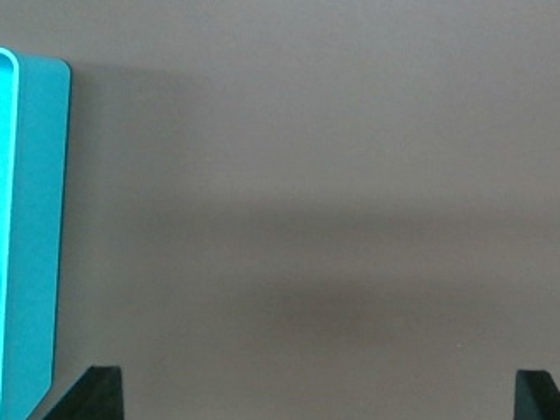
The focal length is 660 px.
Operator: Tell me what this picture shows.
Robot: A mostly bare grey surface is seen from a gripper-mounted camera, with part of a bright blue, container-like object at the left edge.
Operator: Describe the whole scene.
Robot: A plain grey-brown surface with soft shadows fills most of the view. Part of a turquoise-blue object with a raised rim, resembling a bin or tray, enters from the left. Two dark gripper tips poke in at the bottom left and bottom right corners.
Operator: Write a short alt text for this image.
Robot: Blue container-like object at the edge of an otherwise empty grey surface, with dark gripper tips below.
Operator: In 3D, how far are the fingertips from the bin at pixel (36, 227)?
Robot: 412 millimetres
